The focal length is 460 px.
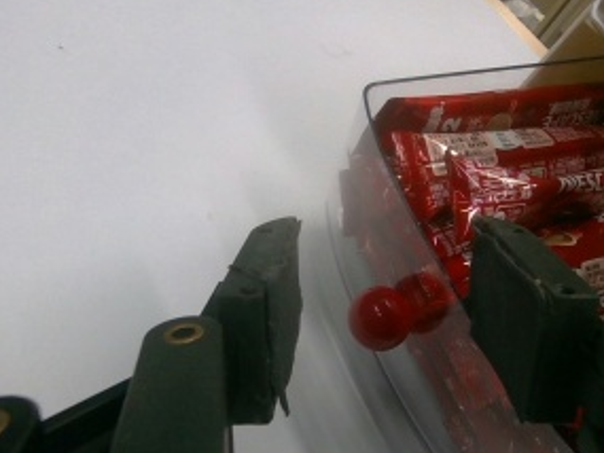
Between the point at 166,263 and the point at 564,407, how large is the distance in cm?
12.7

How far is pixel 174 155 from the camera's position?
0.188 meters

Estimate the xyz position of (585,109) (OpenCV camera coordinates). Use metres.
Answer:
(0.105, -0.043, 0.160)

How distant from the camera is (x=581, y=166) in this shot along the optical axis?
148mm

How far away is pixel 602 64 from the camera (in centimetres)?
15.4

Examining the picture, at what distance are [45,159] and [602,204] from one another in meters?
0.192

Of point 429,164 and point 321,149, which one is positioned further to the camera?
point 321,149

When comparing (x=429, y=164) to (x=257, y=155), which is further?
(x=257, y=155)

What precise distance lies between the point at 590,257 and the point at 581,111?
0.068 meters

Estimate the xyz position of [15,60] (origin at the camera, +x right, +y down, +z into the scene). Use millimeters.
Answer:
(-111, -65, 189)

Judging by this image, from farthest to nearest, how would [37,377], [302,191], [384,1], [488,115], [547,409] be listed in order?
1. [384,1]
2. [302,191]
3. [488,115]
4. [37,377]
5. [547,409]

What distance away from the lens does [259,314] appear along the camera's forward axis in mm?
73

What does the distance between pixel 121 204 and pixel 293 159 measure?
75 mm

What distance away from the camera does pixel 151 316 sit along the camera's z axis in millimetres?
149

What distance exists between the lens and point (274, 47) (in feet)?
0.830

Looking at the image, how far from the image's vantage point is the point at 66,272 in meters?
0.148

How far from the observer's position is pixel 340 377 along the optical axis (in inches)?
6.17

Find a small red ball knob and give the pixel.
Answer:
(380, 318)
